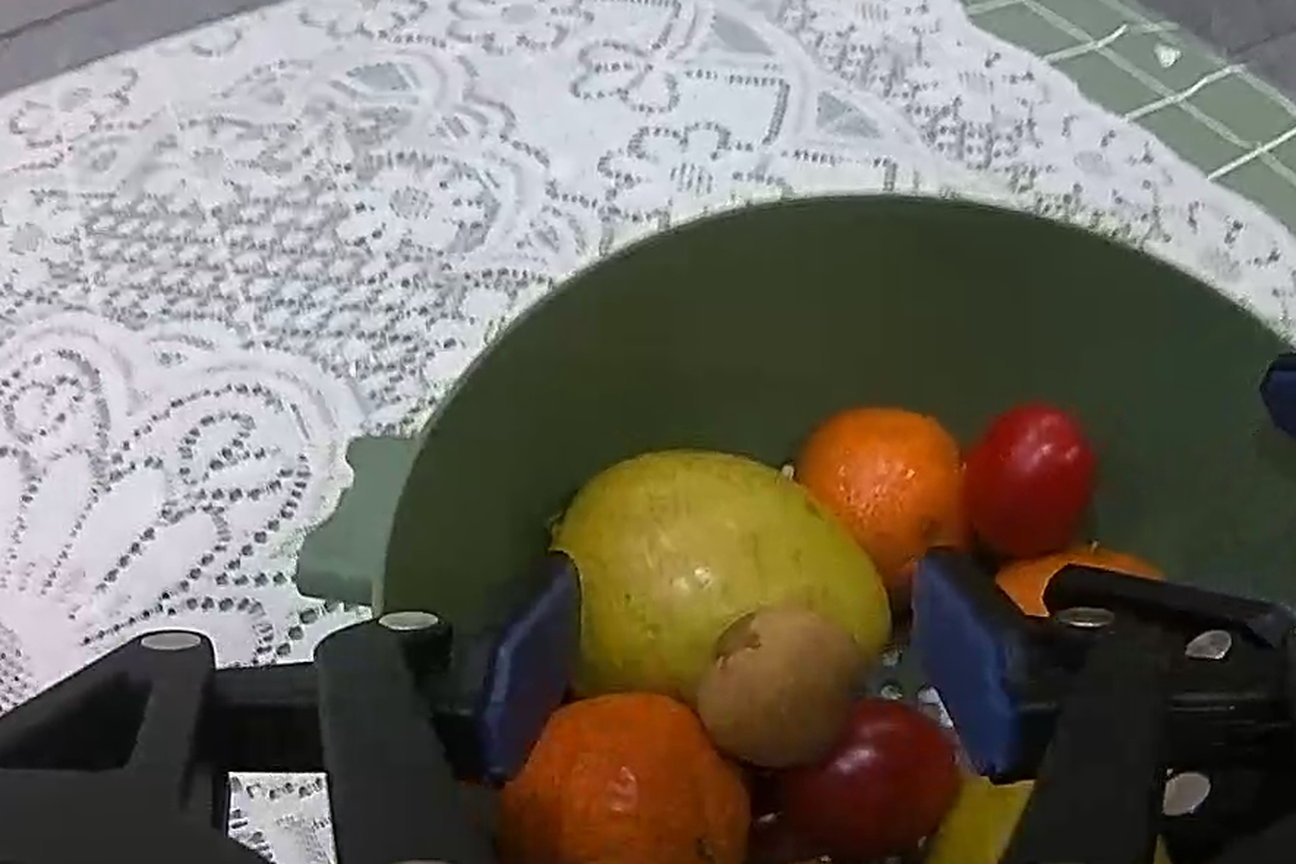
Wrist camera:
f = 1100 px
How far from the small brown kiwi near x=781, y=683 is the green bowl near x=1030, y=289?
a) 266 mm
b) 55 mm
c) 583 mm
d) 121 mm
d) 121 mm
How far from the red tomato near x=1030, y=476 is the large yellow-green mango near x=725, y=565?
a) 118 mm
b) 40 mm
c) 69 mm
c) 69 mm
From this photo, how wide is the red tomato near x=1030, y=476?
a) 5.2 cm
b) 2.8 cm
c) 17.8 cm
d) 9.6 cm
b) 2.8 cm
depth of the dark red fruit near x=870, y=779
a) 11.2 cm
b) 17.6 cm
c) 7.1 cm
b) 17.6 cm
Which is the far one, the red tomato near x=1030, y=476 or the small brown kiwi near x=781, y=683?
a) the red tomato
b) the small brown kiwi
a) the red tomato
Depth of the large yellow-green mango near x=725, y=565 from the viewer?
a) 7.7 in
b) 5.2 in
a) 7.7 in
